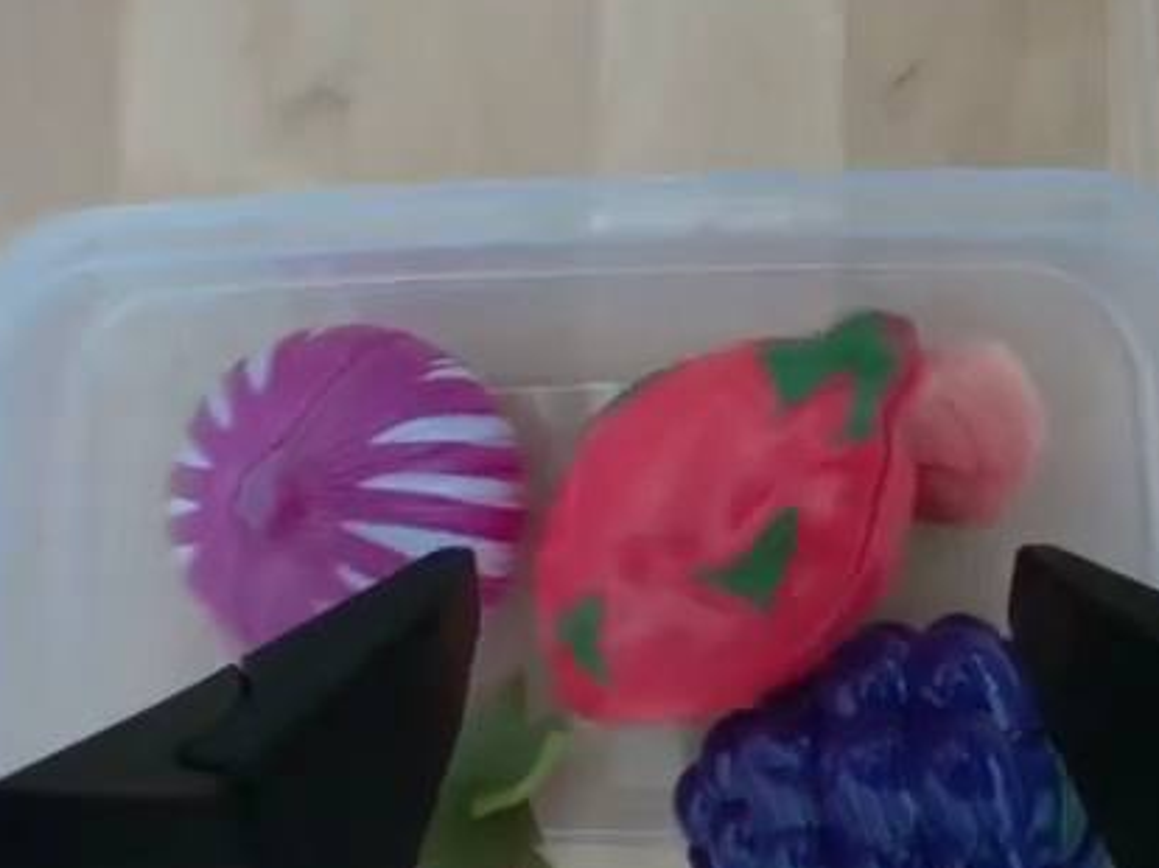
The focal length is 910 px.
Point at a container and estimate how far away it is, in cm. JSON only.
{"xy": [1090, 273], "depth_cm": 12.0}
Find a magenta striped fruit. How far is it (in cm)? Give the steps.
Pixel: (348, 466)
Endpoints: (168, 510), (515, 445)
Span in pixels = √((515 - 168)² + (510 - 445)²) = 353 px
Physical span ≈ 5.1 cm
Distance from the camera = focal length · physical span / span in pixels = 910 · 5.1 / 353 = 13.1 cm
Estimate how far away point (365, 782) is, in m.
0.076
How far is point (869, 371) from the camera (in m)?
0.119
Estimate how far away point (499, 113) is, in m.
0.172
